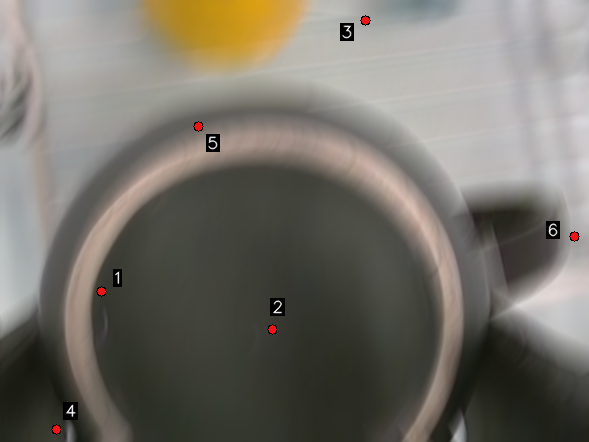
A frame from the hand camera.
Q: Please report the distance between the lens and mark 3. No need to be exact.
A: Approximately 15 in
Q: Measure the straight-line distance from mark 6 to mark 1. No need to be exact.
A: Approximately 14 in
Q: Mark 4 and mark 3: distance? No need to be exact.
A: Approximately 12 in
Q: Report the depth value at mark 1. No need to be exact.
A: Approximately 4 in
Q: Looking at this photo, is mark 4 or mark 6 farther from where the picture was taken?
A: Mark 6
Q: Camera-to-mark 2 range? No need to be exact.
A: Approximately 4 in
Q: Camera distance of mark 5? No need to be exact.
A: Approximately 4 in
